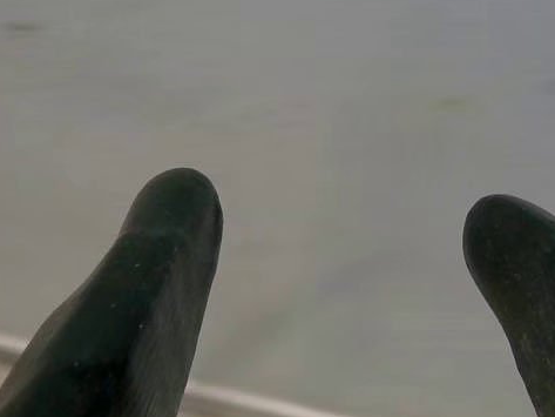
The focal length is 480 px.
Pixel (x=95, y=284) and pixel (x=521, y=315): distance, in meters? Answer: 0.069
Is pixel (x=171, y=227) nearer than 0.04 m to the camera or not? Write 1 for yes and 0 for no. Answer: 0
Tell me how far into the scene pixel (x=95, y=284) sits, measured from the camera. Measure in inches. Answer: 2.6
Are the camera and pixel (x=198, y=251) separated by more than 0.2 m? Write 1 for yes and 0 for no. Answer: 0
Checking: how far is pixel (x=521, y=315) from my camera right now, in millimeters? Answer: 80
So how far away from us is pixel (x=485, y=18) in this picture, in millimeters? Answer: 268
